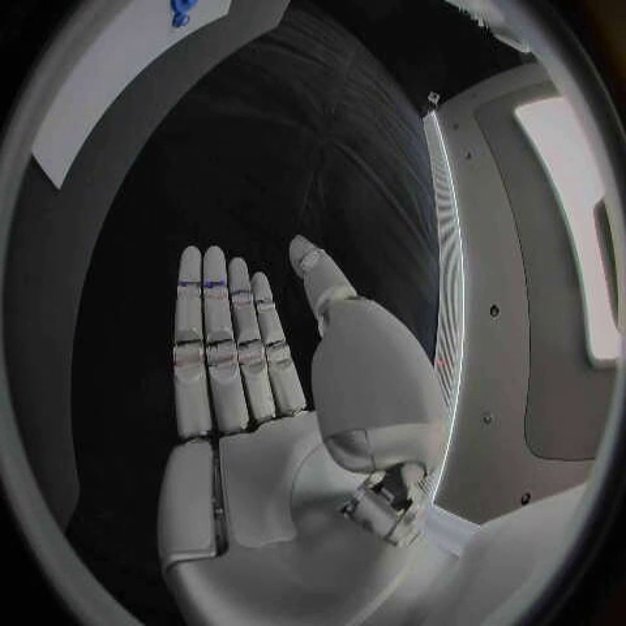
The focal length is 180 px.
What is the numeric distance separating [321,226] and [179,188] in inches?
21.21

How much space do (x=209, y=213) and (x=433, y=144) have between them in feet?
8.20

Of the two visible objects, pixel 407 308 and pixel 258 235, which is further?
pixel 407 308

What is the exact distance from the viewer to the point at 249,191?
549 millimetres

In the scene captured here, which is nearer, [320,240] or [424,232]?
[320,240]

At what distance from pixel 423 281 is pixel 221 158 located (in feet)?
3.99

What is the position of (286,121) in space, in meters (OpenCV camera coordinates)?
(-0.102, -0.713, 0.637)

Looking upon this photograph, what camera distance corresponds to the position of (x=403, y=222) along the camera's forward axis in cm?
96.9

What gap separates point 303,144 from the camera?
671mm

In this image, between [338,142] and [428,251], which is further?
[428,251]

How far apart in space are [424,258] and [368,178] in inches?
23.35

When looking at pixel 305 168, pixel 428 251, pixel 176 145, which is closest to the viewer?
pixel 176 145

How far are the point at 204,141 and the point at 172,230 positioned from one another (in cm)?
31.3

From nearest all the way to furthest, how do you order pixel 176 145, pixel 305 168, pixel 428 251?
pixel 176 145, pixel 305 168, pixel 428 251

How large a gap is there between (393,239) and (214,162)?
914 mm

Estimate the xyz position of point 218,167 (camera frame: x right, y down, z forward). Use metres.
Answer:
(-0.317, -0.410, 0.495)

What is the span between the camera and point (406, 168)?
43.48 inches

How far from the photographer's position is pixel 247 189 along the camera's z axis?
0.55m

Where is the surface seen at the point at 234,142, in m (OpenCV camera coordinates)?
(-0.285, -0.523, 0.524)

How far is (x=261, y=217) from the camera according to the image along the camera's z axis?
0.56 metres

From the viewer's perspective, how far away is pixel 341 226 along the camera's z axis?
0.73 meters

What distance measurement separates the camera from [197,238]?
45.9cm

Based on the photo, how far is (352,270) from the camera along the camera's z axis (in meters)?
0.73
